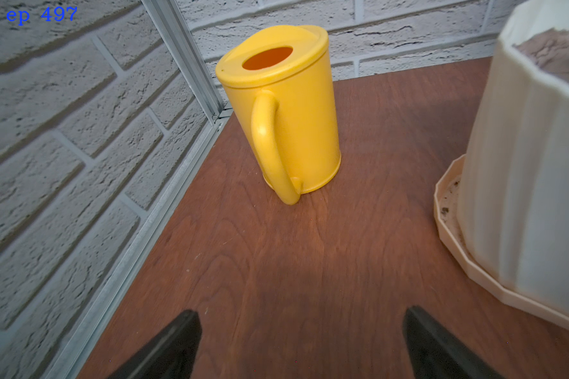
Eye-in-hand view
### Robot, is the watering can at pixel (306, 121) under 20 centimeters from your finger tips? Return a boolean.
True

